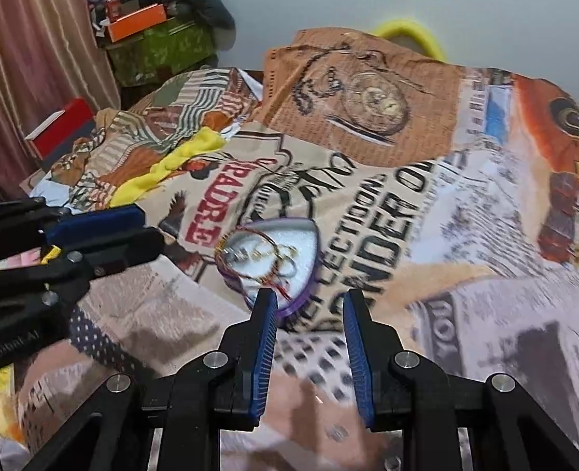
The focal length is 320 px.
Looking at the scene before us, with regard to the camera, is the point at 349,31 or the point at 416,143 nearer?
the point at 416,143

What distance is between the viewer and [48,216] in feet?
0.437

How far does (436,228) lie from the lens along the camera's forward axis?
0.304 metres

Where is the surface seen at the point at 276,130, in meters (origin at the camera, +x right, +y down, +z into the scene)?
(-0.024, -0.180, 0.532)

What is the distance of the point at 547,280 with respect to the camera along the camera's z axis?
0.775 ft

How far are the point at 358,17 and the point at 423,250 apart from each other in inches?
50.08

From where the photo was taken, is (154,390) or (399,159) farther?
(399,159)

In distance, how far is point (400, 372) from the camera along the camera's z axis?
0.072m

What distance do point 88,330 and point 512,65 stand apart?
4.905 feet

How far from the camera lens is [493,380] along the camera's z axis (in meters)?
0.063

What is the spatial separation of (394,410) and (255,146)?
51.0cm

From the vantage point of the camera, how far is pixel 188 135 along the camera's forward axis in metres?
0.880

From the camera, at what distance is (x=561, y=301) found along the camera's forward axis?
21.3 cm

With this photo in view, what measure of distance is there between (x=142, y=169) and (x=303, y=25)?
1.079 m

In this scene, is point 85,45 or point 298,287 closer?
point 298,287

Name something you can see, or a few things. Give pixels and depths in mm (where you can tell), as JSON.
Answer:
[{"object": "green box", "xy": [159, 43], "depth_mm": 1239}, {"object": "red thread bracelet", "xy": [259, 251]}]

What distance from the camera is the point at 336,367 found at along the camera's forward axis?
202 mm

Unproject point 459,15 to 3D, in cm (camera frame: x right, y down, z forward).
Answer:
(65.2, -85.3, 89.6)
